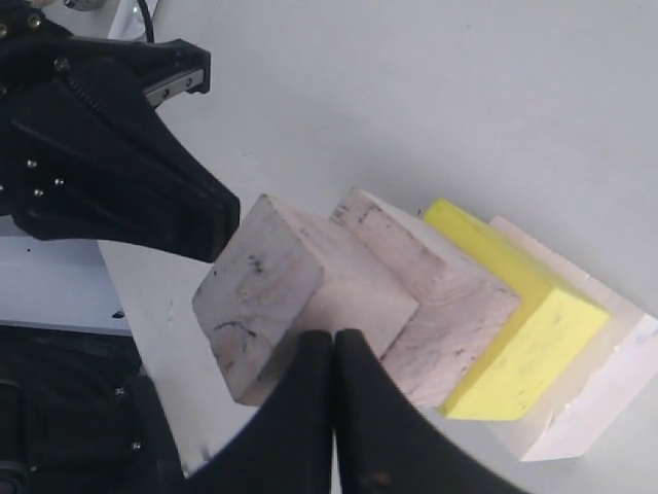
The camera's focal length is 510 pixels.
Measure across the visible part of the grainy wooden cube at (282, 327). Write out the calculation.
Actual span ≈ 5.8 cm
Edge pixels: (232, 395), (351, 236)
Span in the image = sqrt((351 - 232)^2 + (395 - 236)^2) = 199 px
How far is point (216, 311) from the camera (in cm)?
13.8
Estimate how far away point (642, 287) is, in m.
0.273
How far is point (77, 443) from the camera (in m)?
0.481
